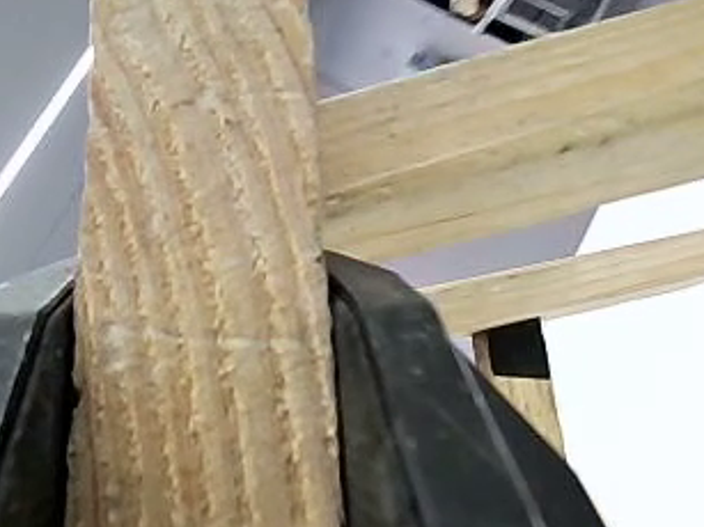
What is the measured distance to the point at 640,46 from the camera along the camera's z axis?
0.369 feet

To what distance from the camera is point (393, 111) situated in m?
0.11

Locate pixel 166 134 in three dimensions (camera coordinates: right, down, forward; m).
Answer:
(-0.022, -0.016, 0.081)

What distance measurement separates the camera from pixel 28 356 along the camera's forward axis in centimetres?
6.2

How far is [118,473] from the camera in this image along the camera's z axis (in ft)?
0.23

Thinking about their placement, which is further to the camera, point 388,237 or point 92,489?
point 388,237

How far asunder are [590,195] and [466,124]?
35 millimetres

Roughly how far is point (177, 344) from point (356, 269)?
23mm

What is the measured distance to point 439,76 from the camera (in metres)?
0.11

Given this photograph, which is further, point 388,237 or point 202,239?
point 388,237

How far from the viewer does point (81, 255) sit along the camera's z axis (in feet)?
0.25

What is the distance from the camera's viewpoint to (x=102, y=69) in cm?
8.3

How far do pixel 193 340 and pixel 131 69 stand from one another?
3.6 cm

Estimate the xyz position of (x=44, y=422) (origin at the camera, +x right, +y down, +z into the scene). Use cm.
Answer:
(-2.9, 1.5, 6.3)

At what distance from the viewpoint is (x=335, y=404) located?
7.4cm

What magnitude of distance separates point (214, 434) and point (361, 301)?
0.02m

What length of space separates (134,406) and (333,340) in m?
0.02

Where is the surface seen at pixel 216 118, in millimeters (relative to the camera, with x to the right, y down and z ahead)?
(-16, -18, 82)

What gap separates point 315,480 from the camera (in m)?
0.07
